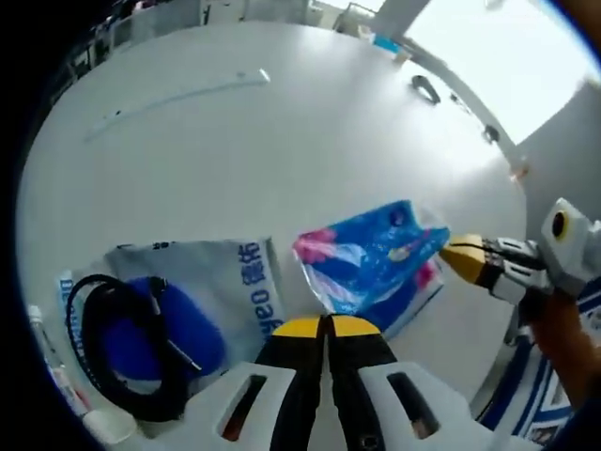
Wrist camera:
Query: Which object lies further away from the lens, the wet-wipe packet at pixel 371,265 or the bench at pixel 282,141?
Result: Farther: the bench
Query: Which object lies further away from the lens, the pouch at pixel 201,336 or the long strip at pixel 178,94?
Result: Farther: the long strip
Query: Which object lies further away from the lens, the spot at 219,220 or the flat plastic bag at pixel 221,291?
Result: Farther: the spot at 219,220
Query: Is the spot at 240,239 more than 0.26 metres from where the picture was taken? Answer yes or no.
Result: No
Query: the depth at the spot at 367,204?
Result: 19.6 centimetres.
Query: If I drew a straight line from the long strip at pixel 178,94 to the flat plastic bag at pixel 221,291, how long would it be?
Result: Approximately 26.2 centimetres.
